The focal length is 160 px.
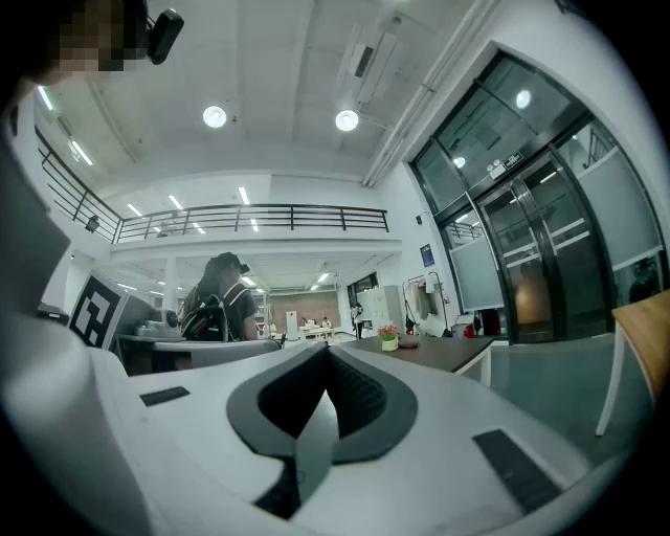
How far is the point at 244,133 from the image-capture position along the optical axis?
3.376 m

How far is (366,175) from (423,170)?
5.712 feet

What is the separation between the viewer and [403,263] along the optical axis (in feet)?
12.804

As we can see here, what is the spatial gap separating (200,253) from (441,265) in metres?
4.884

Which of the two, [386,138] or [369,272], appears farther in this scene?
[369,272]

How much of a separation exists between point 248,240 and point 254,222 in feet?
2.218

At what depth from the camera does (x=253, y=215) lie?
11.289ft

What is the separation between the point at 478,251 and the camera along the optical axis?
2.281 metres

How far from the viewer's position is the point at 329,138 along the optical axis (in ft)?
12.994

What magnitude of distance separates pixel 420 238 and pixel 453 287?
129.8cm

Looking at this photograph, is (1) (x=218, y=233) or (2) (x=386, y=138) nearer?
(1) (x=218, y=233)

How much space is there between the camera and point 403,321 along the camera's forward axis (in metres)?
3.926

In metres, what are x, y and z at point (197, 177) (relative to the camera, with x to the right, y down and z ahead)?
(-3.783, -2.550, 3.303)

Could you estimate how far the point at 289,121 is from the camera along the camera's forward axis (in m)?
3.290

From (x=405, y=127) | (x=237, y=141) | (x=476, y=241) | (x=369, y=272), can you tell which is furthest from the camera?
(x=369, y=272)

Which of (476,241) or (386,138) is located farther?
(386,138)

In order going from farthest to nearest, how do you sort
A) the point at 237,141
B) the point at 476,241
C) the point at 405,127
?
the point at 237,141 > the point at 405,127 > the point at 476,241

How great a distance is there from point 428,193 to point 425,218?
80.2 centimetres

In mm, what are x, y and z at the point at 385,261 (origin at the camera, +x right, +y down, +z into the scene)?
(1644, -200, 4666)

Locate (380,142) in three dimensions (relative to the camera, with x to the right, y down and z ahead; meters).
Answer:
(1.479, -3.783, 3.957)

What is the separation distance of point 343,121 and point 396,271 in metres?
3.926

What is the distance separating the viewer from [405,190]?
11.728 feet

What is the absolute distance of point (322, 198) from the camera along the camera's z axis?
4.094 m
